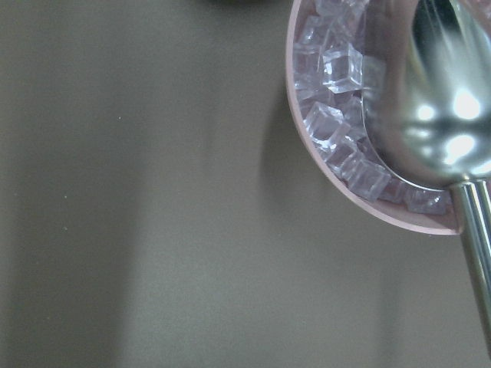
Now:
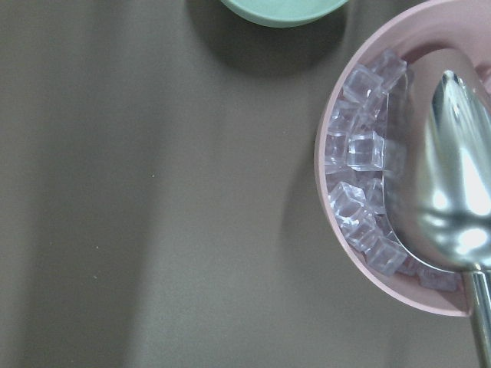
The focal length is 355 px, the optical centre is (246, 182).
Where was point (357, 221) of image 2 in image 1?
[336, 144]
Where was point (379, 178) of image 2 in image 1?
[358, 97]
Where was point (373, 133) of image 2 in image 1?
[348, 48]
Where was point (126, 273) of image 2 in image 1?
[97, 224]
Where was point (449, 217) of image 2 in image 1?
[435, 127]
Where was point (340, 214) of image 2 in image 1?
[317, 137]
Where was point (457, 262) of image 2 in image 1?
[445, 174]
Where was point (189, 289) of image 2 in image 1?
[166, 238]
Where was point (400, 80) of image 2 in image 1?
out of view
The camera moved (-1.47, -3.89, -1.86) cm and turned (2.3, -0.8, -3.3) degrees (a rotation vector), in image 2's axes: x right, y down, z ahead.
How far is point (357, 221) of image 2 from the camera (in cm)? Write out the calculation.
Match in image 1: (336, 144)
Lens distortion: small
Without the rotation = (336, 144) rotated by (-2.3, 0.8, 3.3) degrees = (343, 164)
Parallax in y = 164 − 221 = -57 px
Pixels from centre = 164 − 182 = -18 px
Depth = (focal length × move down − pixels from centre × move ahead) ÷ parallax = (355 × (-3.89) − (-18) × (-1.86)) ÷ (-57) = (-1380.95 − 33.48) ÷ (-57) = -1414.43 ÷ (-57) = 24.8 cm
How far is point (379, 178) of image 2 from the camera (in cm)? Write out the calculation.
Match in image 1: (358, 97)
Lens distortion: small
Without the rotation = (358, 97) rotated by (-2.3, 0.8, 3.3) degrees = (367, 118)
Parallax in y = 118 − 178 = -60 px
Pixels from centre = 118 − 182 = -64 px
Depth = (focal length × move down − pixels from centre × move ahead) ÷ parallax = (355 × (-3.89) − (-64) × (-1.86)) ÷ (-60) = (-1380.95 − 119.04) ÷ (-60) = -1499.99 ÷ (-60) = 25.0 cm
